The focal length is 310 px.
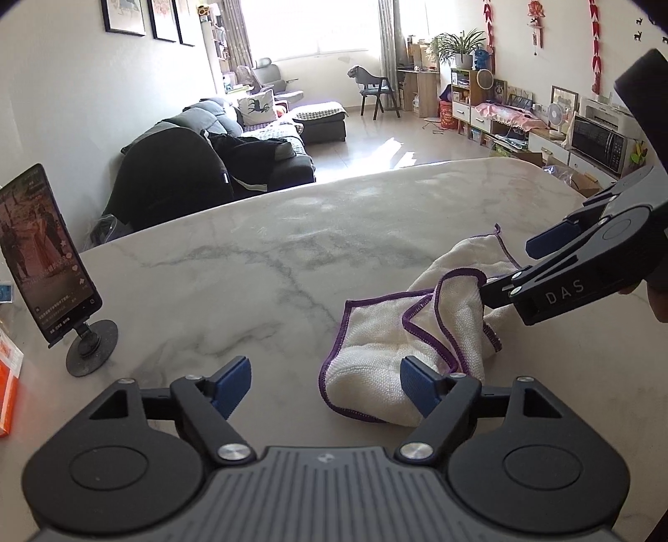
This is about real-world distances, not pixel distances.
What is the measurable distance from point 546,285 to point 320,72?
489.9cm

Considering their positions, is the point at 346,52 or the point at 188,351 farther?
the point at 346,52

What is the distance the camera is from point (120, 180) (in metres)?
0.890

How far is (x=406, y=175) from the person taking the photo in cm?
46.7

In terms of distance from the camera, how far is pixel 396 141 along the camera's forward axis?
9.705 ft

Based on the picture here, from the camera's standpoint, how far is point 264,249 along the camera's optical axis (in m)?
0.359

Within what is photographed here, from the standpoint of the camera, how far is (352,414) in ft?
0.628

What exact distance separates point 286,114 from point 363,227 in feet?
10.479

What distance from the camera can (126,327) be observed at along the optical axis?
11.46 inches

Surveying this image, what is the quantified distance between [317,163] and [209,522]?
112.88 inches

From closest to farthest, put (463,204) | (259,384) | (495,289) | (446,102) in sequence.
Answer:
(495,289)
(259,384)
(463,204)
(446,102)

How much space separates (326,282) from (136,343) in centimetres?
20.4

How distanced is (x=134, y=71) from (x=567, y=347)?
78.05 inches

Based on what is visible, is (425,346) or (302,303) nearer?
(425,346)

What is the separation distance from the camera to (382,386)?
170 millimetres

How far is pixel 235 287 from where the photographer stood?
31.6cm

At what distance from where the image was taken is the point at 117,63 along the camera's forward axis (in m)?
0.955

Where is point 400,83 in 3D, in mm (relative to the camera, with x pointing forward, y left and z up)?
(3874, -1133, 3094)

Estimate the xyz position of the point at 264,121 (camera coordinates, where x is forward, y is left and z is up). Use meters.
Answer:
(2.717, 0.606, 1.636)

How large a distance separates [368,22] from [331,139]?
2515 millimetres

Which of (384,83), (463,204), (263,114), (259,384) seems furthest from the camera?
(384,83)

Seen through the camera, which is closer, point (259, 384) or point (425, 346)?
point (425, 346)

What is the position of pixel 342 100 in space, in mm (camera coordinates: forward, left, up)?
(4037, -249, 2784)
